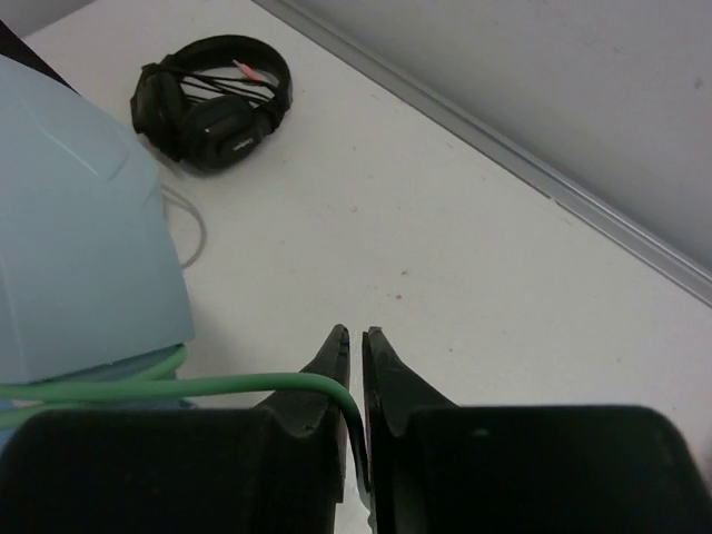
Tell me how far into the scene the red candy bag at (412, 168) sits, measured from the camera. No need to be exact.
Not in this picture.
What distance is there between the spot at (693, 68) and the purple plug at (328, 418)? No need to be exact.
Not in this picture.
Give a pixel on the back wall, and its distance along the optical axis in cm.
(556, 89), 47 cm
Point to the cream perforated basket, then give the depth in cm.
Not in the image.
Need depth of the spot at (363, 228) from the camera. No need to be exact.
45 cm.
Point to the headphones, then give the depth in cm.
(225, 128), 42 cm
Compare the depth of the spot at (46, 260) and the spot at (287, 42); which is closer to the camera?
The spot at (46, 260).
